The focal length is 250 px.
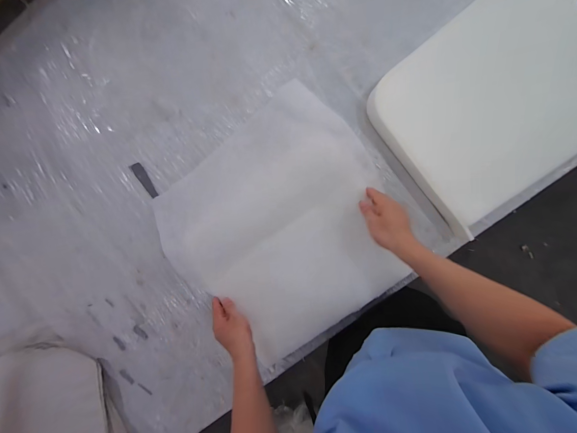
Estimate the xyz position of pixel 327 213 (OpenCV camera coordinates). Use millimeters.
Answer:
(94, -7, 593)

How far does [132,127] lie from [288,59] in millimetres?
441

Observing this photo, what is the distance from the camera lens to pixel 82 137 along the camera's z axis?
676mm

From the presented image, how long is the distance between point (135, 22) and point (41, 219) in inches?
23.01

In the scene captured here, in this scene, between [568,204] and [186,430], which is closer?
[186,430]

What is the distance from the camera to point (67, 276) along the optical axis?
716 mm

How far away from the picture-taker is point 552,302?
120.7 cm

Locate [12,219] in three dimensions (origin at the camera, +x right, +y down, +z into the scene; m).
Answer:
(-0.769, 0.009, 0.702)

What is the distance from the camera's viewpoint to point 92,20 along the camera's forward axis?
0.645 meters

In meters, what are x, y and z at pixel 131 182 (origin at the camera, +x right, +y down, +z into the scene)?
(-0.423, -0.092, 0.679)

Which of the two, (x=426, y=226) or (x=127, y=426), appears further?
(x=127, y=426)

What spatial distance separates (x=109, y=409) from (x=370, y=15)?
1265 mm

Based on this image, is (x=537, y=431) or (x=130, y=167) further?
(x=130, y=167)

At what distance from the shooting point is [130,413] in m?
0.738

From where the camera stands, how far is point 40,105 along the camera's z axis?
67.3 cm

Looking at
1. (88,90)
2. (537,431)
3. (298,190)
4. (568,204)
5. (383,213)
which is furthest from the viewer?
(568,204)

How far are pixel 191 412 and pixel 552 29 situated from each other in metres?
1.343

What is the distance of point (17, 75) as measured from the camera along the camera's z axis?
2.198 ft

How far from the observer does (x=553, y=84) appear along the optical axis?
598 mm

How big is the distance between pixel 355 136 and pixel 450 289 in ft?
1.179

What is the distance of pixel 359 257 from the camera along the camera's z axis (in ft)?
1.972

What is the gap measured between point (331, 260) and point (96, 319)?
683 mm

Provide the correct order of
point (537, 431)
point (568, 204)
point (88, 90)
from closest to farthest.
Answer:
point (537, 431) → point (88, 90) → point (568, 204)
